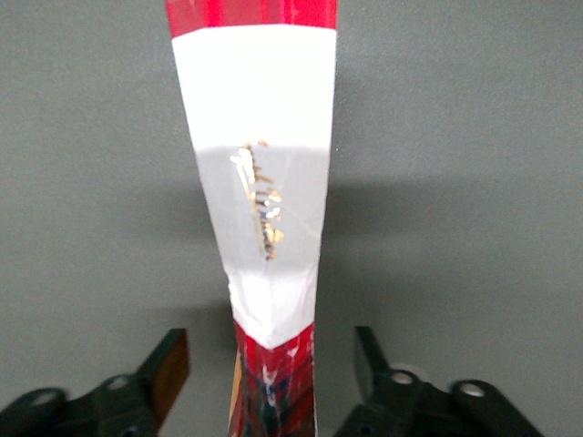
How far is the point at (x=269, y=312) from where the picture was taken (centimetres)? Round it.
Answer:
About 10 centimetres.
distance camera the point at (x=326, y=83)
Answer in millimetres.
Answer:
About 82 millimetres.
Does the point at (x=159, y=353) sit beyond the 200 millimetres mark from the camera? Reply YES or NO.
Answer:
NO.
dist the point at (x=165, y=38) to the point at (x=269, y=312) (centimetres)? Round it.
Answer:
About 15 centimetres.
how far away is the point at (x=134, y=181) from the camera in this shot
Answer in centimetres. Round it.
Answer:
About 19 centimetres.
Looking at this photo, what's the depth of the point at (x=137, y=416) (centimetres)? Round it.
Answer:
About 9 centimetres.
